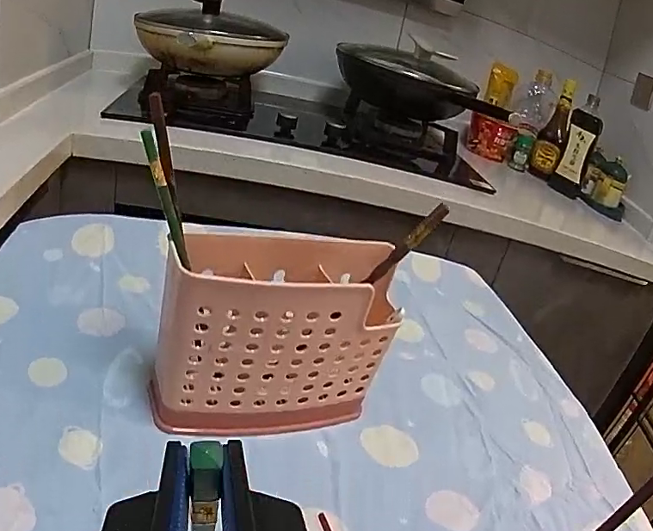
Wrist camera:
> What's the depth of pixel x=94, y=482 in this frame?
around 0.319 m
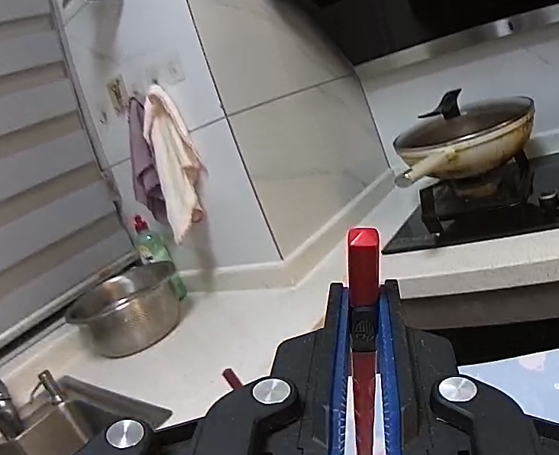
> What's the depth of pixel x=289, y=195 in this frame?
around 0.998 m
